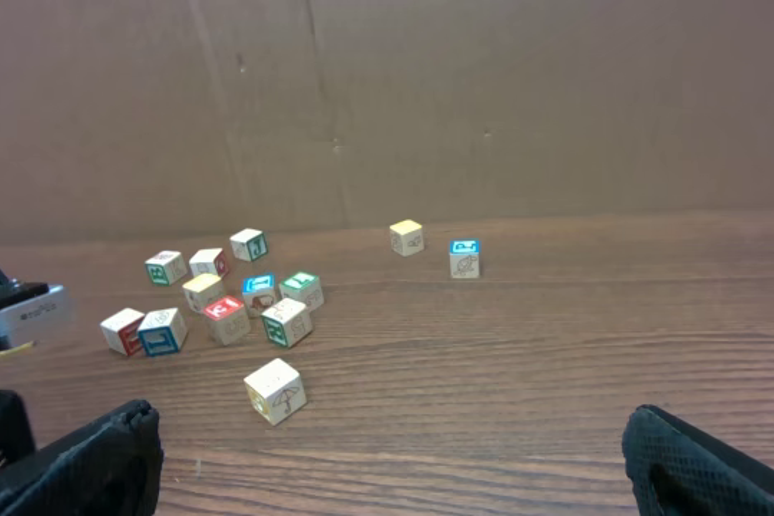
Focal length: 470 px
Prompt: Can you estimate how wide the wooden cube near (287, 321) actually is? Measure in mm. Digits only.
Response: 44

Prompt: In this picture, how far from the camera is the cream cube near (166, 267)? Measure in mm. Digits only.
Response: 543

Prompt: How far back from the lens is the wooden cube near (287, 321)? Measure in mm. Digits only.
Response: 407

